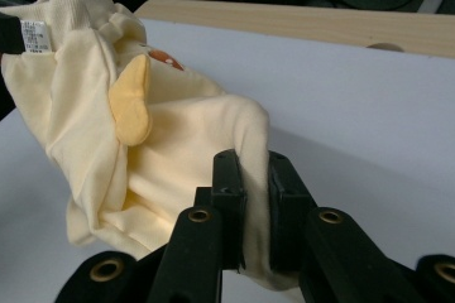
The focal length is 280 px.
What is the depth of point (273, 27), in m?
0.427
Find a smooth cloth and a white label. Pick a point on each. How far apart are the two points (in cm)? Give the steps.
Smooth cloth: at (255, 183), depth ≈ 8.5 cm
White label: at (37, 35), depth ≈ 16.8 cm
Offset across the image ≈ 14.8 cm
Depth offset = 16.8 - 8.5 = 8.3 cm
Distance = sqrt(offset across the image^2 + depth offset^2) = sqrt(14.8^2 + 8.3^2) = 17.0 cm
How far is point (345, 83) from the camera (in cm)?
29.9
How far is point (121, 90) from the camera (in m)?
0.127
